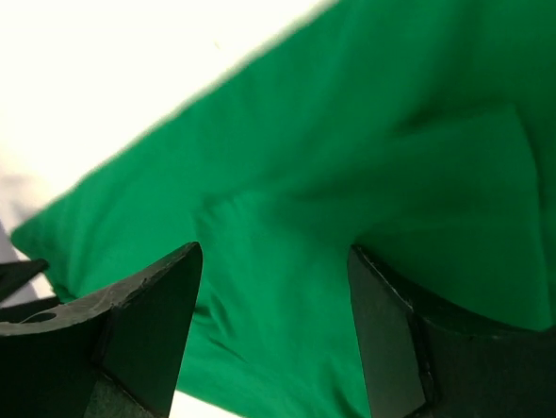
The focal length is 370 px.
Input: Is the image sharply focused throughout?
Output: No, the image is noticeably soft and blurred, particularly towards the background.
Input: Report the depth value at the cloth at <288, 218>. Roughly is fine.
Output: 7 inches or so.
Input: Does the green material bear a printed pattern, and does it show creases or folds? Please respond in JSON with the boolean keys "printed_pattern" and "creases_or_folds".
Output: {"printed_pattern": false, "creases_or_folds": true}
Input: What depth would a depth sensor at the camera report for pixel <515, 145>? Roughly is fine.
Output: Roughly 4 inches.
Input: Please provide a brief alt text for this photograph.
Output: A piece of green fabric lies on a white surface beneath two dark gripper fingers.
